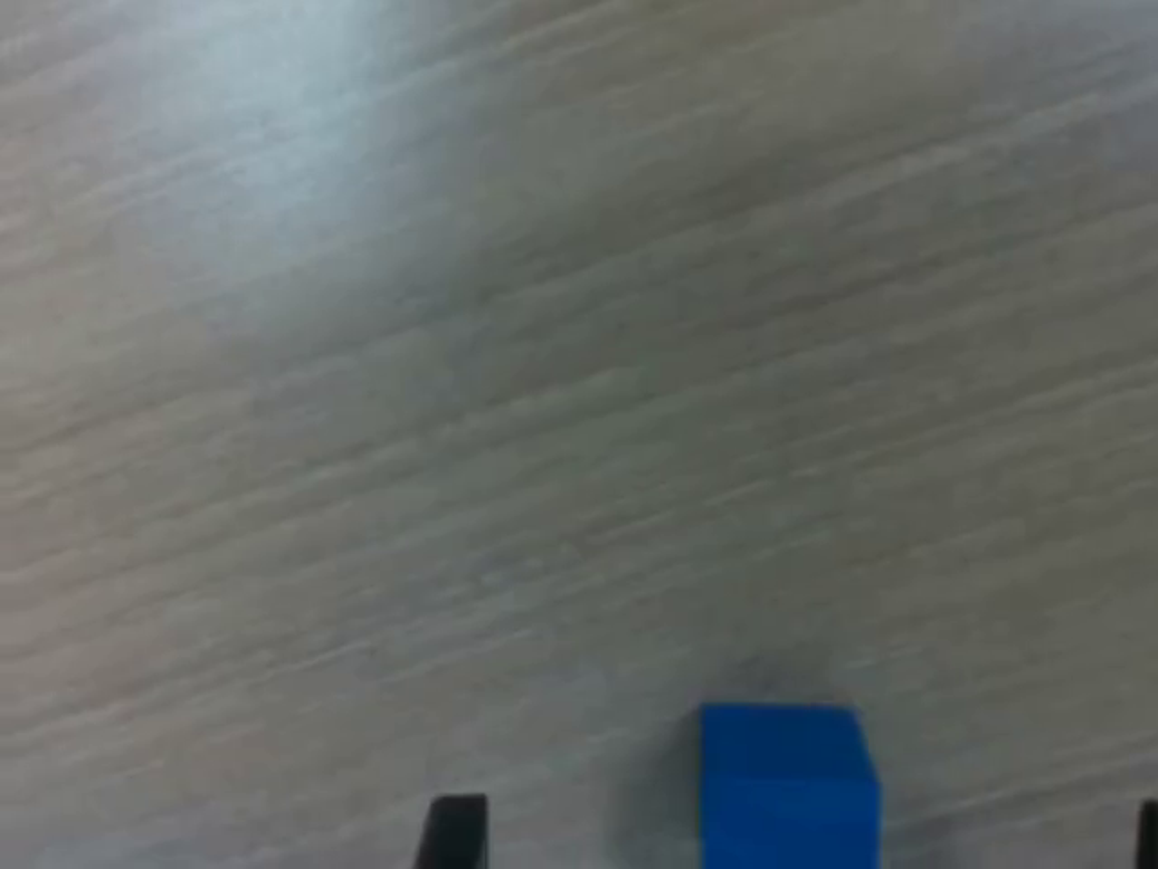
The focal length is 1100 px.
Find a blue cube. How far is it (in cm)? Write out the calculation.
Location: (789, 788)
Opposite edges: (702, 786), (878, 786)
Size in pixels = 878 - 702 = 176 px
Actual size ≈ 2.5 cm
Distance = focal length · actual size / size in pixels = 1100 · 2.5 / 176 = 15.6 cm
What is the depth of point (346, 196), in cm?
17.8
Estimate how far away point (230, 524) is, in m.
0.19
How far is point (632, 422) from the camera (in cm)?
18.0
